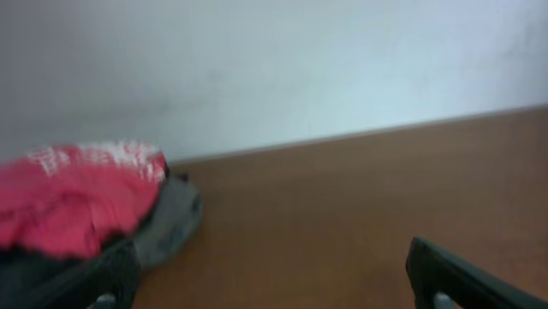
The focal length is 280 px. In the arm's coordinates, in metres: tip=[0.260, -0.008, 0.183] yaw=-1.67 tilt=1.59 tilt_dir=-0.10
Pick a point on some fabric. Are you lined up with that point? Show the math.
Fabric: pixel (79, 189)
Where the gripper would land, going straight down: below the image
Gap right in the image: about -0.217 m
Gap up in the image: about 0.178 m
Image right, in the arm's axes = (cos(yaw), sin(yaw)) = (cos(-1.67), sin(-1.67)) = (-0.099, -0.995)
Image up, in the arm's axes = (-sin(yaw), cos(yaw)) = (0.995, -0.099)
Move = gap right * image right + gap up * image up = -0.217 * (-0.099, -0.995) + 0.178 * (0.995, -0.099) = (0.199, 0.198) m
Target = tip + move = (0.260, -0.008) + (0.199, 0.198) = (0.459, 0.190) m
Distance to move = sqrt(0.199^2 + 0.198^2) = 0.281 m
Lined up (within 0.02 m)? 0.281 >= 0.02, so no
